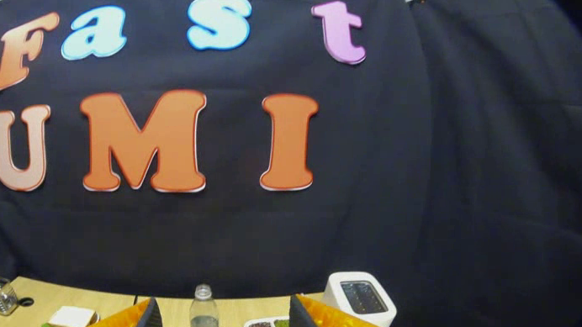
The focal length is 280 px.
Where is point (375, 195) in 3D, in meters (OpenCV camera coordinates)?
(0.293, 0.115, 0.882)

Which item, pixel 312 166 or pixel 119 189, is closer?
pixel 119 189

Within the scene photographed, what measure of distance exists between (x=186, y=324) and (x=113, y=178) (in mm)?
483

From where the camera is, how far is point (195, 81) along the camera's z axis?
0.66m

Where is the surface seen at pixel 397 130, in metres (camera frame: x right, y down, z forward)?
(0.378, -0.132, 0.884)

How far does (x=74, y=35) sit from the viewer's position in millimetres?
520

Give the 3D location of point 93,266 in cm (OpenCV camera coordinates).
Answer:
(-58.9, 36.3, 60.1)

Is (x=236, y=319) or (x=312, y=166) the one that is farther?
(x=312, y=166)

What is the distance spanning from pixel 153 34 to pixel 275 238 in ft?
2.54

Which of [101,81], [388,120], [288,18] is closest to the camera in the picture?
[101,81]

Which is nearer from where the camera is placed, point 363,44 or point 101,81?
point 101,81

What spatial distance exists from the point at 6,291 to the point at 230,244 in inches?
27.32

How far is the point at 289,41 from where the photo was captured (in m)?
0.73

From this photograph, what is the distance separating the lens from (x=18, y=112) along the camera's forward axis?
477mm

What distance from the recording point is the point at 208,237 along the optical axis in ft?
2.36

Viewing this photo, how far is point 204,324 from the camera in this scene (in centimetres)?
40.7

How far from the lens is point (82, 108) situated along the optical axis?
553 mm

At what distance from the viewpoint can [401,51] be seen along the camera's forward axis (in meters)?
0.87

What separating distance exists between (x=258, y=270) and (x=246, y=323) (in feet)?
0.80

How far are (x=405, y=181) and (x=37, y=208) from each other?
1235 mm

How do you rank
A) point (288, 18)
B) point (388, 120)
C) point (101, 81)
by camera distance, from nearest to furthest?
point (101, 81), point (288, 18), point (388, 120)

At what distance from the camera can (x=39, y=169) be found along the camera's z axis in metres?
0.52

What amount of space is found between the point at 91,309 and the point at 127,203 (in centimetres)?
36.9
